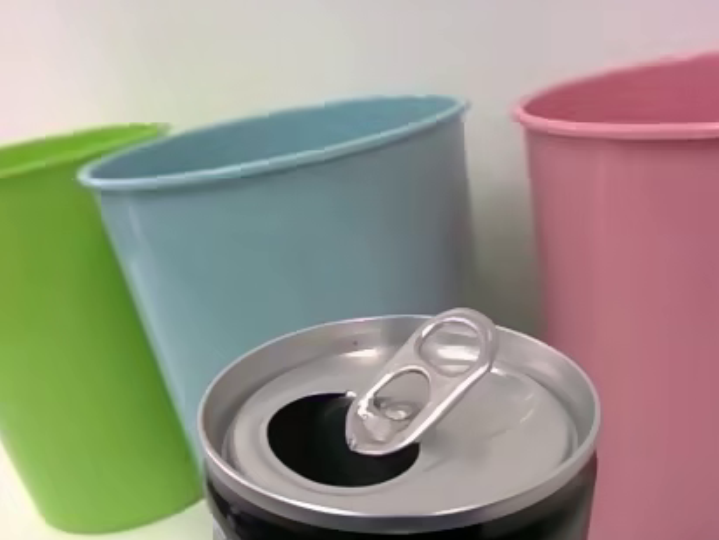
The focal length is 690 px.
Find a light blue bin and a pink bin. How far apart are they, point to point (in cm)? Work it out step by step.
Light blue bin: pixel (215, 247), depth ~ 23.6 cm
Pink bin: pixel (686, 243), depth ~ 18.3 cm
Gap in the image plane ~ 14.0 cm
Depth gap = 23.6 - 18.3 = 5.3 cm
Straight-line distance = sqrt(gap in the image plane**2 + depth gap**2) = sqrt(14.0**2 + 5.3**2) = 15.0 cm
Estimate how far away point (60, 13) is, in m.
0.48
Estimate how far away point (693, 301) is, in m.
0.19
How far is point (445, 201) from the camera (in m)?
0.26
